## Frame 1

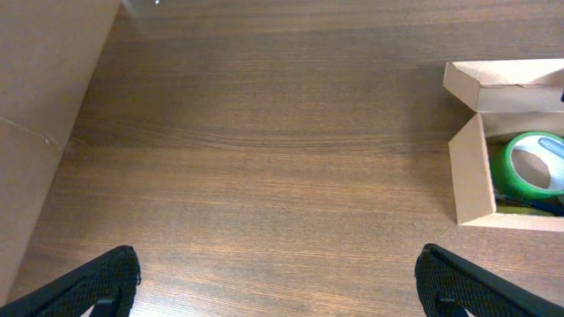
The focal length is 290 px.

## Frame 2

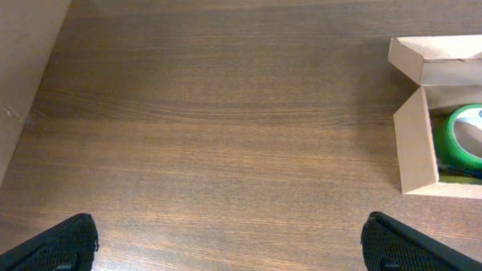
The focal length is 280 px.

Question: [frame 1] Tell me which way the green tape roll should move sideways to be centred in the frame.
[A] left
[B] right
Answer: [A]

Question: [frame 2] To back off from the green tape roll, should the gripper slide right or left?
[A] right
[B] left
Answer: [B]

